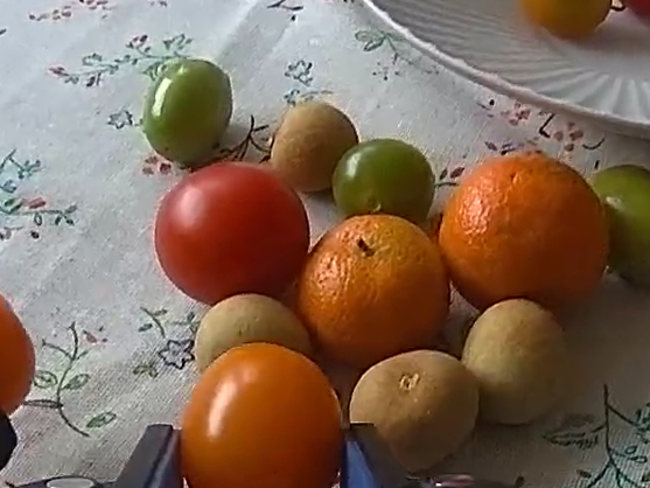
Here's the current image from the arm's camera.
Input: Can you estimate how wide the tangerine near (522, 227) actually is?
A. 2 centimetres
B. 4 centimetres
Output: B. 4 centimetres
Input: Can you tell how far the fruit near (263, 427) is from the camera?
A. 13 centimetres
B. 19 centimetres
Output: A. 13 centimetres
